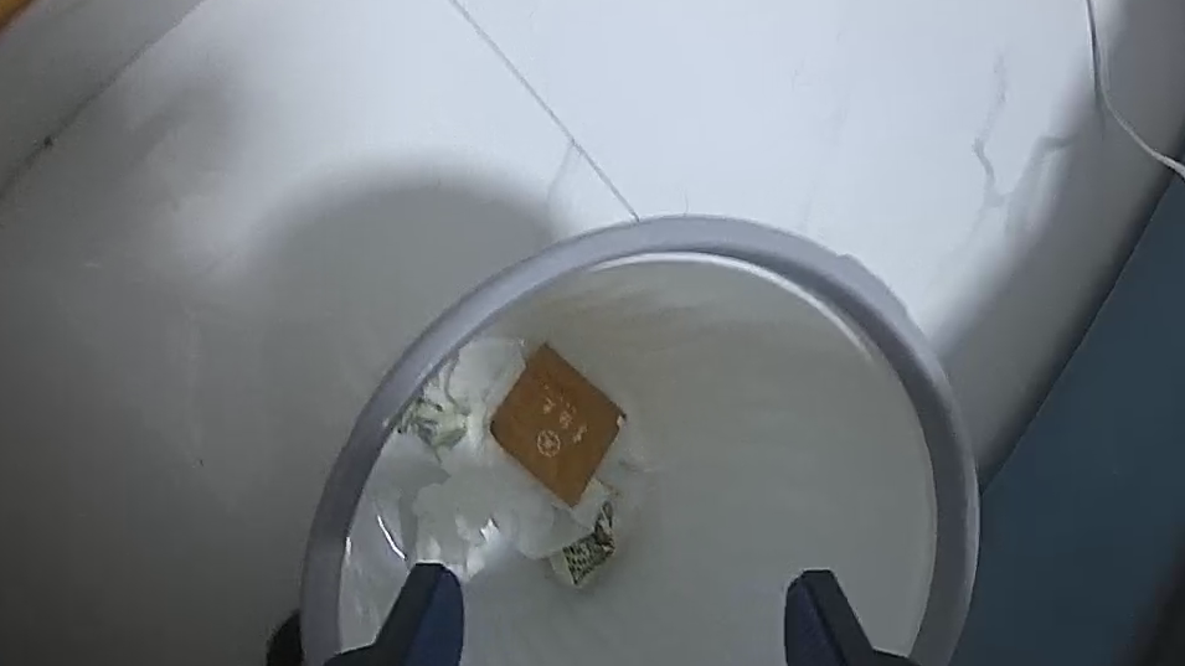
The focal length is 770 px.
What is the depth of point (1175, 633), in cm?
27.2
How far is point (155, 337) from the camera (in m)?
0.34
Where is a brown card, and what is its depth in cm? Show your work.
Location: (554, 419)
Endpoints: (512, 386), (600, 461)
Size in the image = √((600 - 512)² + (461 - 386)²) = 116 px
Physical size ≈ 5.7 cm
Depth = focal length · physical size / size in the image = 770 · 5.7 / 116 = 37.8 cm
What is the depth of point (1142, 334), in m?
0.44
